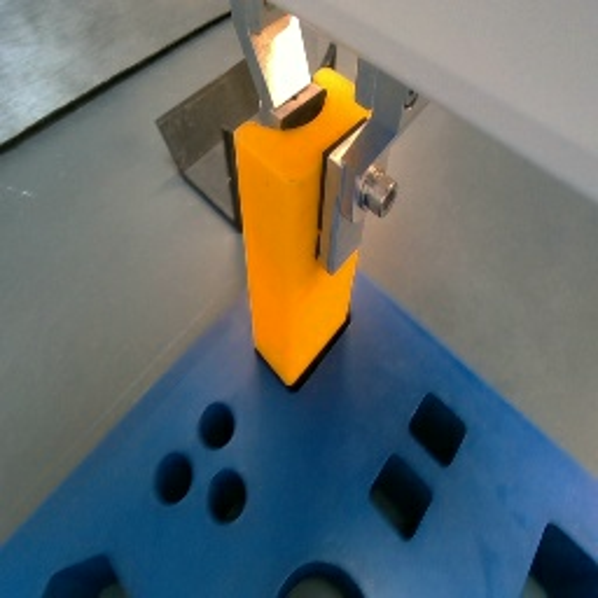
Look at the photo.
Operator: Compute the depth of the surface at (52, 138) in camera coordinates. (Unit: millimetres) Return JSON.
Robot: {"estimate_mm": 365}
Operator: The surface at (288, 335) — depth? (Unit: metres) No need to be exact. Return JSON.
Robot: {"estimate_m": 0.16}
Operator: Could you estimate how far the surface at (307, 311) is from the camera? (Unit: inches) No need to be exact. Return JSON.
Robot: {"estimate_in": 6}
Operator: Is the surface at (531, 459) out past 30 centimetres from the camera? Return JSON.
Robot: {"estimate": false}
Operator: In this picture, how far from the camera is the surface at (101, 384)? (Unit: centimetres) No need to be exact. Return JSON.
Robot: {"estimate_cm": 25}
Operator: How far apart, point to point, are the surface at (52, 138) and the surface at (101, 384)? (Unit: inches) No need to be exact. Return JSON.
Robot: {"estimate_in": 9}
